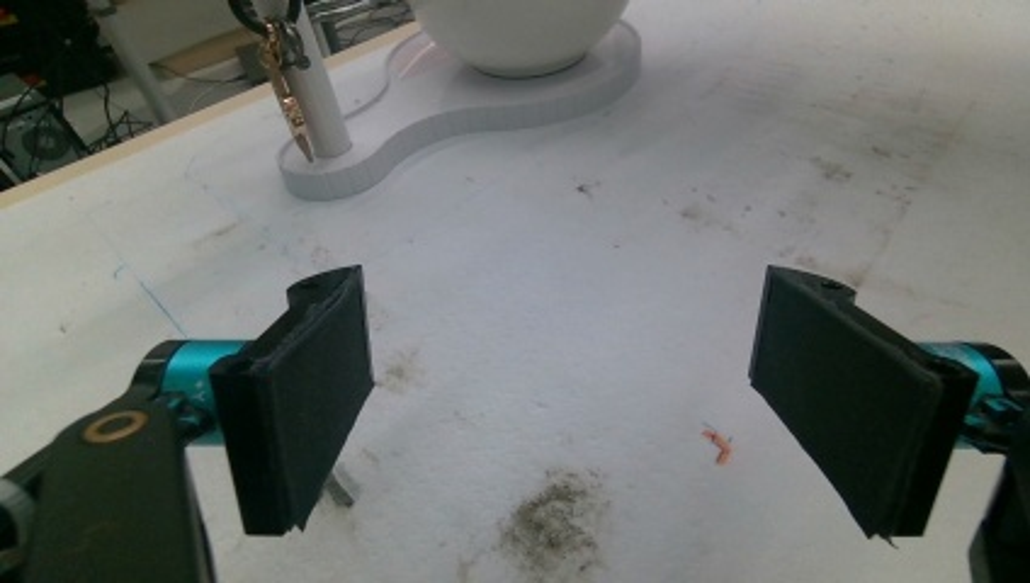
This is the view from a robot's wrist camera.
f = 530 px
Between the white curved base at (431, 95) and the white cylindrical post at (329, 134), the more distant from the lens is the white curved base.
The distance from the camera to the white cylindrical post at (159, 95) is 148.5 centimetres.
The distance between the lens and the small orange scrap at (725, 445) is 15.7 centimetres.
